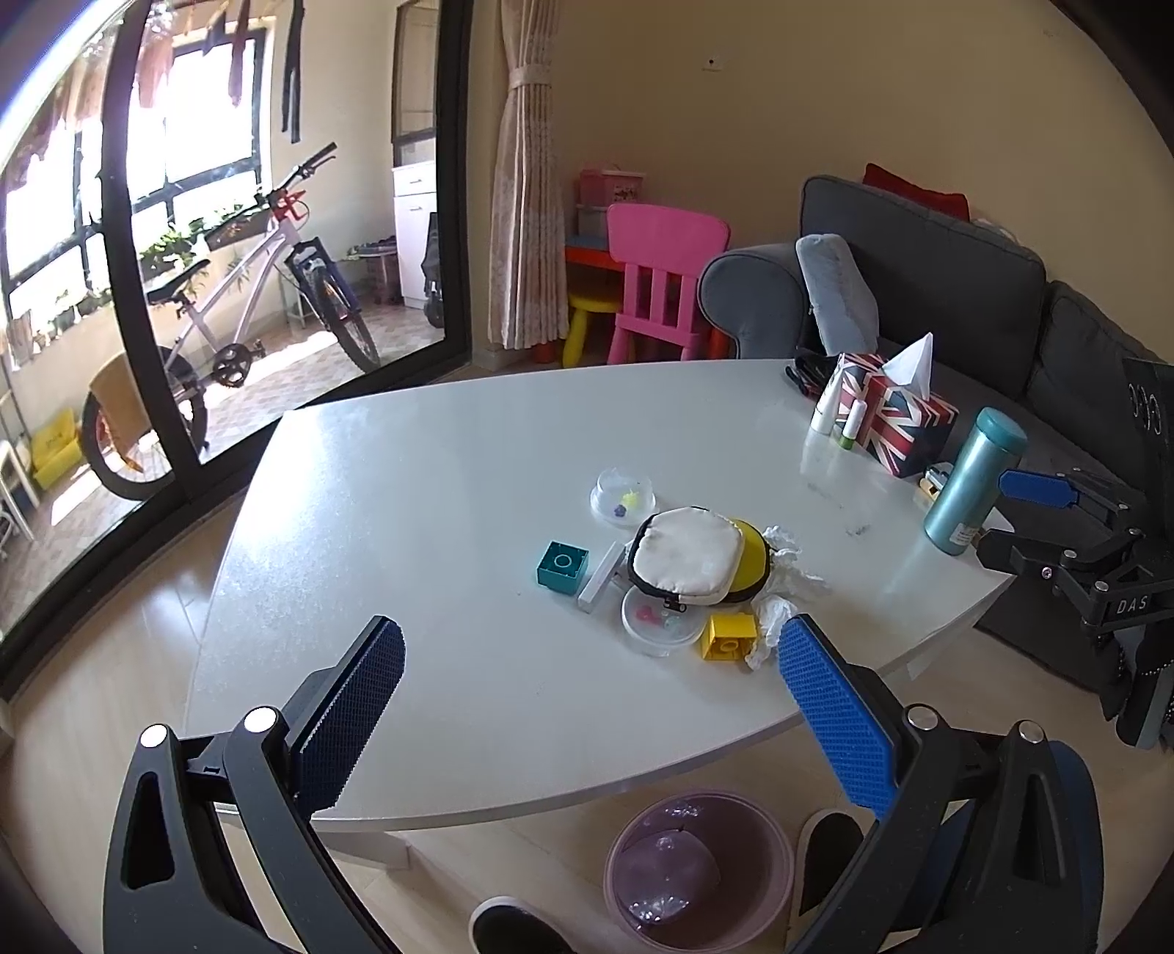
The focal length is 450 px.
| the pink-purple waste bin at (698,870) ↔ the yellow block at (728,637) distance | 485 mm |
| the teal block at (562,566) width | 36 mm |
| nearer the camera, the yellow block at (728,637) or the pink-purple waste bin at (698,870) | The yellow block |
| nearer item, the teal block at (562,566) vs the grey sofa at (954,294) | The teal block |
